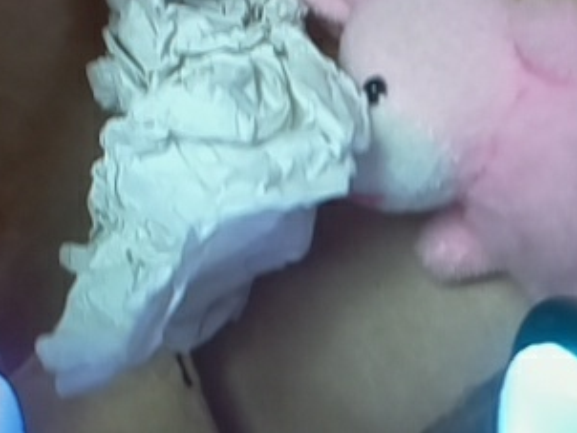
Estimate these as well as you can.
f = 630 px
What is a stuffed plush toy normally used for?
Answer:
It is normally used for play, cuddling or comfort.
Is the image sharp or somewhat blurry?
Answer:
The image is somewhat blurry, with soft detail throughout.
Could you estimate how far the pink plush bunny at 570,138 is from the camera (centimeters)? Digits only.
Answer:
8.6
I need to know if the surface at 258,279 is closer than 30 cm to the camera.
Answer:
Yes
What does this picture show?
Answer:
A crumpled piece of white paper lies next to a pink plush toy on a brownish surface, with parts of the gripper visible at the bottom corners.
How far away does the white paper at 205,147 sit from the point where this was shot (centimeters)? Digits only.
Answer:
8.7
